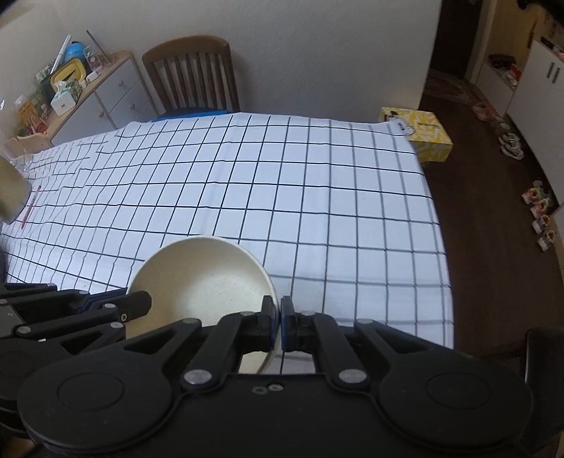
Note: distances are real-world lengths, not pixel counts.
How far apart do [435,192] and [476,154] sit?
2.082 feet

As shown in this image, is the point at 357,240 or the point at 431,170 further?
the point at 431,170

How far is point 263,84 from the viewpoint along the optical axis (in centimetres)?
100.7

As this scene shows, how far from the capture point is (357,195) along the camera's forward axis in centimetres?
36.3

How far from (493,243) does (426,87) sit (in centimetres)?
157.6

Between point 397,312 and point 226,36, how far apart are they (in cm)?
109.3

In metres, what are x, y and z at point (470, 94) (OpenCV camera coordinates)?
(1.886, -1.424, 1.740)

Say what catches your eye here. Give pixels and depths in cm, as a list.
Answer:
- tabletop (246,183): 39.1 cm

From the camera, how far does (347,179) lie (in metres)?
0.38

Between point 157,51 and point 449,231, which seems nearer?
point 157,51

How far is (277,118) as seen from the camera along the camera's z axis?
0.47 m

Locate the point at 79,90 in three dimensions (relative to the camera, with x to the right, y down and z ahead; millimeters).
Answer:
(-764, -580, 669)

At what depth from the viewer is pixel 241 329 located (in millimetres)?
92

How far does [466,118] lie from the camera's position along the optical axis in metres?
1.57

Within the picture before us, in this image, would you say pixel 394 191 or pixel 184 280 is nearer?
pixel 184 280

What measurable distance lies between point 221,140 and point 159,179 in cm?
13.1

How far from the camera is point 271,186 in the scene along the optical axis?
38.3 centimetres

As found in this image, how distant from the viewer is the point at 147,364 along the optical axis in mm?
57
